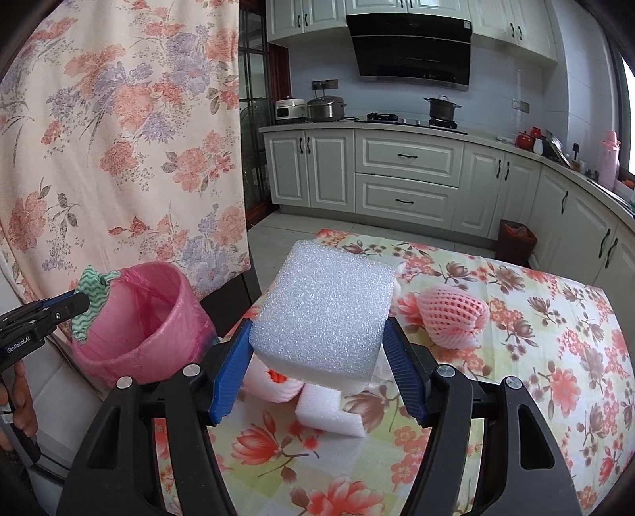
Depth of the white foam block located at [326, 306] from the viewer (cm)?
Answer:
11.6 cm
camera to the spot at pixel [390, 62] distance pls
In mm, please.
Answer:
1362 mm
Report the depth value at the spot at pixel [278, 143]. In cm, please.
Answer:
174.4 cm
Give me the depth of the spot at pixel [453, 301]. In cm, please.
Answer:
27.0 cm
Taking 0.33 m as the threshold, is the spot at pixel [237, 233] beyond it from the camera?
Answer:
yes
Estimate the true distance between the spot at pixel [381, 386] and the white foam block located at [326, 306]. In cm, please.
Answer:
20.3 cm
